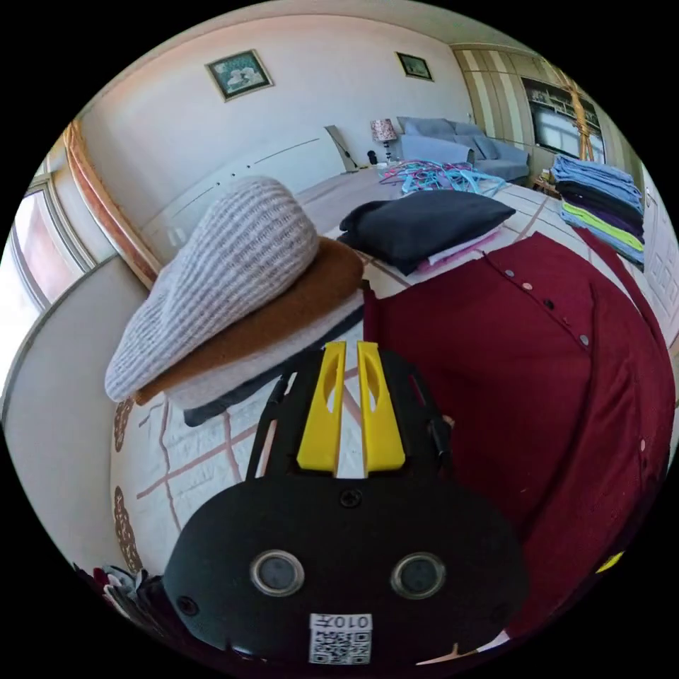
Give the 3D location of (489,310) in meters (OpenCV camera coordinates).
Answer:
(0.223, -0.055, 0.248)

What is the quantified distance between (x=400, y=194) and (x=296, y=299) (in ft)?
2.219

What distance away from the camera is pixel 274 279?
0.195 m

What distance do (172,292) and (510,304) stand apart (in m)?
0.448

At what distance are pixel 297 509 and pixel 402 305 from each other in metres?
0.307

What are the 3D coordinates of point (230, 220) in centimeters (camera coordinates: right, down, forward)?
(-10.5, -11.9, 14.8)

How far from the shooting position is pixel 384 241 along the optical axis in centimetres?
33.9

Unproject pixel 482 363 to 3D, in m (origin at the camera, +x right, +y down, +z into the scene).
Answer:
(0.179, 0.022, 0.214)

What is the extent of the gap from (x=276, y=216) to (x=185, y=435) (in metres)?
0.403

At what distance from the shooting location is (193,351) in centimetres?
19.5

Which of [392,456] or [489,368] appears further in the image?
[489,368]

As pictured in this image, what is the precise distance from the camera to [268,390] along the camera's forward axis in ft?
0.962

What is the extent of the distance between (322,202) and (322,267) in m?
0.952

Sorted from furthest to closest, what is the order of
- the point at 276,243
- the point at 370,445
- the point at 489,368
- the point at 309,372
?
the point at 489,368
the point at 276,243
the point at 309,372
the point at 370,445

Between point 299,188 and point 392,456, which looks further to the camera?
point 299,188

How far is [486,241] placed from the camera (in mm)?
340

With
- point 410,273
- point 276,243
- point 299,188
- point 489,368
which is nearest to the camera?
point 276,243

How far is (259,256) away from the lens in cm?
17.0

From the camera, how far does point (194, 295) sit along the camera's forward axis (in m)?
0.164

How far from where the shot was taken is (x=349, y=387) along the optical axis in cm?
25.7

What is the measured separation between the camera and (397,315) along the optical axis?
30.5 centimetres

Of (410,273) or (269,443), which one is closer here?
(269,443)

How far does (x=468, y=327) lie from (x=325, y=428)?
266mm
